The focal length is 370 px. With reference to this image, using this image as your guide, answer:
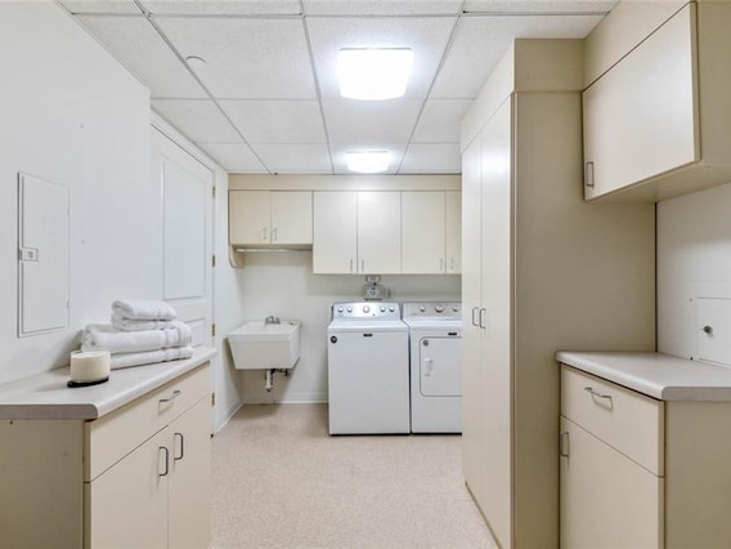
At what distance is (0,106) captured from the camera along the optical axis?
3.52ft

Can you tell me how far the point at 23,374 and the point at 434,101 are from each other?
2104mm

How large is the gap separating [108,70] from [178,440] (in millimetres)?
1534

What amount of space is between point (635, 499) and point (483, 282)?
3.31 ft

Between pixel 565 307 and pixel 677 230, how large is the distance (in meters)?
0.50

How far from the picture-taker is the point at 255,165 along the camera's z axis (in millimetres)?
3206

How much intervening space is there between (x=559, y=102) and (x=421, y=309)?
7.67 ft

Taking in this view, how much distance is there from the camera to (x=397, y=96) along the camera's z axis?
1.85 m

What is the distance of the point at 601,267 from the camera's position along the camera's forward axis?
157 cm

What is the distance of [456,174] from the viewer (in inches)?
138

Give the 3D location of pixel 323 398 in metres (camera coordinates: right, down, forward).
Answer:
(-0.43, 1.27, 3.78)

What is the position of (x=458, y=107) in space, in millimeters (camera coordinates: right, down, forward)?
(531, -949, 2113)

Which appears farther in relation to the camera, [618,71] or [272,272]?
[272,272]

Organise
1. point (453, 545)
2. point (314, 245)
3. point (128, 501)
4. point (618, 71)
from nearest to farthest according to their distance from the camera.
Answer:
point (128, 501), point (618, 71), point (453, 545), point (314, 245)

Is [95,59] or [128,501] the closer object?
[128,501]

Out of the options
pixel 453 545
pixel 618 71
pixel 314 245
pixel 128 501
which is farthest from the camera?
pixel 314 245

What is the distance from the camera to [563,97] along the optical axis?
61.4 inches

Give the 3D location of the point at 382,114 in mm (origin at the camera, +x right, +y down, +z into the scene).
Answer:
(103, -954, 2206)

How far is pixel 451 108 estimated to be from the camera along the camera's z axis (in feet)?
6.99

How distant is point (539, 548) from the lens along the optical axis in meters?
1.54

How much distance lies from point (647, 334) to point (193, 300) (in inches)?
105

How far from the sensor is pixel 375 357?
9.86 ft
